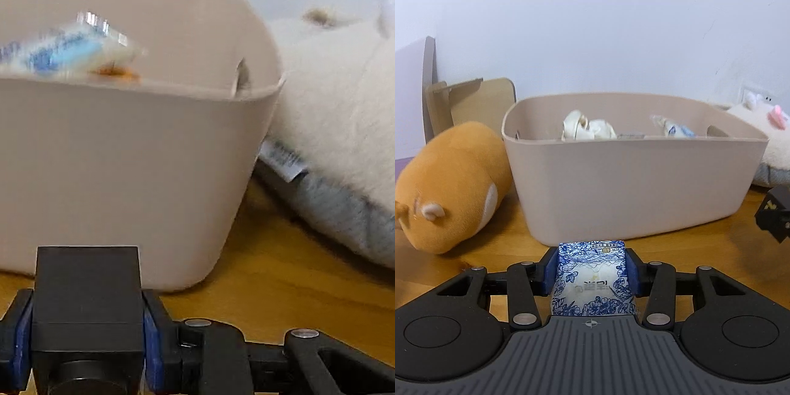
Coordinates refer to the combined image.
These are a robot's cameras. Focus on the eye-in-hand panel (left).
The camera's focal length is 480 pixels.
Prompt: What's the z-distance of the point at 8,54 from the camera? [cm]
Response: about 21.8 cm

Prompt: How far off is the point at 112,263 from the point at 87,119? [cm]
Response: about 6.3 cm

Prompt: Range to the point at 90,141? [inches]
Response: about 7.0 in

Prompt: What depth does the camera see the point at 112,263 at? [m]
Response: about 0.131 m

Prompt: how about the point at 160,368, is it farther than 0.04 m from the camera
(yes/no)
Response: yes

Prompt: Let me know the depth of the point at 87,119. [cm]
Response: about 17.0 cm

